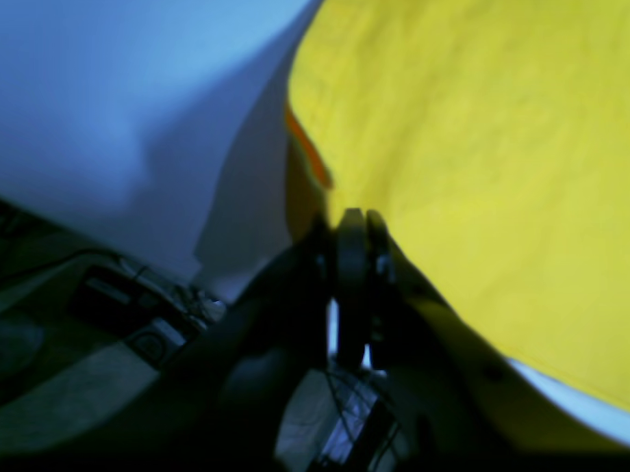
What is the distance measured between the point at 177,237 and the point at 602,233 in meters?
0.186

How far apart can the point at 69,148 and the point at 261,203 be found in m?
0.071

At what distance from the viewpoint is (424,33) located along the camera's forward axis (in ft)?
0.498

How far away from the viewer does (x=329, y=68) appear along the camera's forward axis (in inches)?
5.71

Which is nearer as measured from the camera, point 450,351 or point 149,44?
point 450,351

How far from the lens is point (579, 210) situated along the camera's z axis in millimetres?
158

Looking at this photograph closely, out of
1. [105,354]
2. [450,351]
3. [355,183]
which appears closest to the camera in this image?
[450,351]

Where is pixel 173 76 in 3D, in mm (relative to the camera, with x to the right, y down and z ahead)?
(-53, -60, 146)

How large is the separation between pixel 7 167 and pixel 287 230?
0.100m

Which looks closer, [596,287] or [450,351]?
[450,351]

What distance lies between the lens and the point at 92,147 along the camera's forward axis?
0.464ft

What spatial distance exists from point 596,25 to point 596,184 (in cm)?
7.6

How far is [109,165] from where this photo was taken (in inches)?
5.58

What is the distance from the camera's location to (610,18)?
6.61 inches

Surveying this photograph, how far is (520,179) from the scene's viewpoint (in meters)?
0.150

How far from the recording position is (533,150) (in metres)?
0.152

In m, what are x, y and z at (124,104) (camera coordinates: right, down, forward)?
(-0.070, -0.049, 0.144)

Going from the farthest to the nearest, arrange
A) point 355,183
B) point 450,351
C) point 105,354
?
point 105,354 > point 355,183 > point 450,351

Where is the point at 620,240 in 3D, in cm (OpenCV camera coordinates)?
(14.6, 0.2, 16.6)

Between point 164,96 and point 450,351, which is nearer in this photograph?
point 450,351

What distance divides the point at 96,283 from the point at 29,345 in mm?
167

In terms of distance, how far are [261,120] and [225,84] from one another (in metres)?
0.019

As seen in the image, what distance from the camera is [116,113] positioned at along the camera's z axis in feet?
0.470
